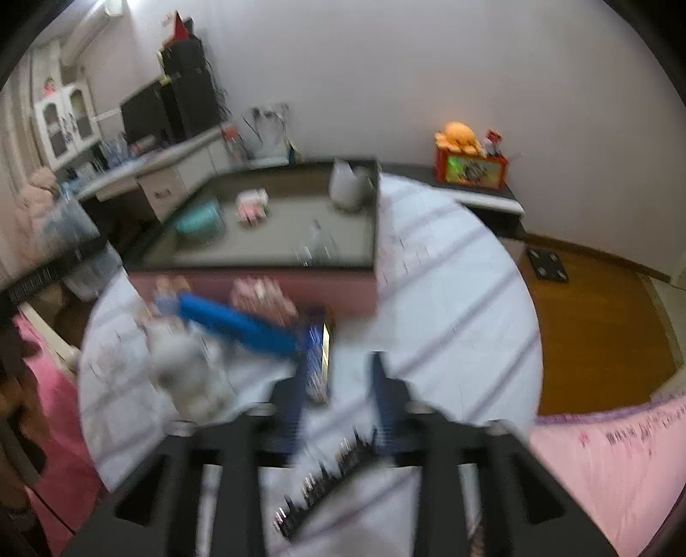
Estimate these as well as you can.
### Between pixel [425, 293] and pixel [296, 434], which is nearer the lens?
pixel [296, 434]

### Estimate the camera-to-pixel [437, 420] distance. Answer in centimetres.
7.0 centimeters

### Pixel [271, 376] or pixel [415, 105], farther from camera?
pixel [415, 105]

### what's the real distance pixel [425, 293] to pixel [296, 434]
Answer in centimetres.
19.2 centimeters

